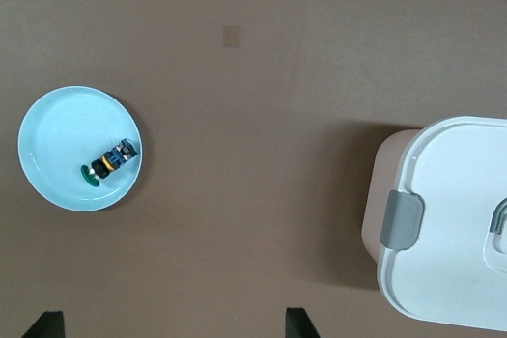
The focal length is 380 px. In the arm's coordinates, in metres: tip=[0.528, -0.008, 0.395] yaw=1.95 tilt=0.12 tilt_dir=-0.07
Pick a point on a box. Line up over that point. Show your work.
Box: pixel (460, 218)
Spot straight below the gripper: (208, 161)
Gap right in the picture ≈ 0.276 m
Gap up in the picture ≈ -0.040 m
Picture right, in the arm's axes = (cos(yaw), sin(yaw)) = (cos(1.95), sin(1.95)) = (-0.370, 0.929)
Picture up, in the arm's axes = (-sin(yaw), cos(yaw)) = (-0.929, -0.370)
Move = gap right * picture right + gap up * picture up = 0.276 * (-0.370, 0.929) + (-0.040) * (-0.929, -0.370) = (-0.065, 0.271) m
Target = tip + move = (0.528, -0.008) + (-0.065, 0.271) = (0.463, 0.263) m
Length of the move = sqrt((-0.065)^2 + 0.271^2) = 0.279 m
Lined up before moving (within 0.02 m)? 0.279 >= 0.02, so no
